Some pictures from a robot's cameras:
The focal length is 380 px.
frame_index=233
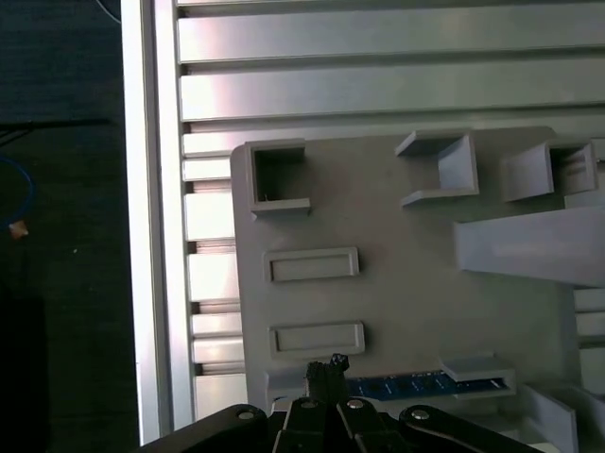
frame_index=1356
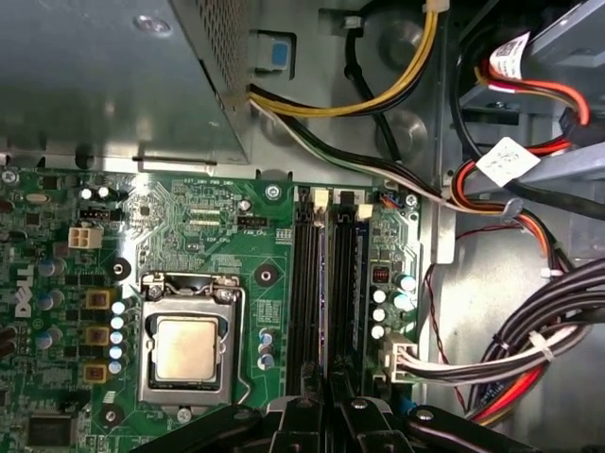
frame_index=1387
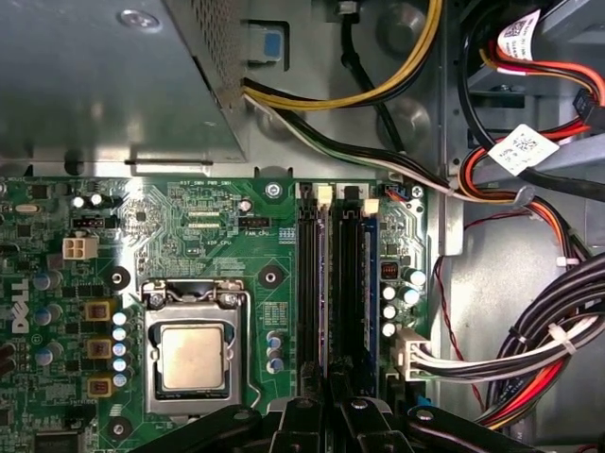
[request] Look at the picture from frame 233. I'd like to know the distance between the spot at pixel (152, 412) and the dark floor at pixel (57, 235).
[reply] Around 1019 mm.
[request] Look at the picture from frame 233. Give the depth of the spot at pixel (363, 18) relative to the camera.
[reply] About 251 mm.
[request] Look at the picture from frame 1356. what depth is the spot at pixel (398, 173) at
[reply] About 192 mm from the camera.
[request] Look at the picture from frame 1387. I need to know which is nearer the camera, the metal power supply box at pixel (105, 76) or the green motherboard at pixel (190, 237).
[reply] The metal power supply box.
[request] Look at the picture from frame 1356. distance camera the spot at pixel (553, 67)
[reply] About 151 mm.
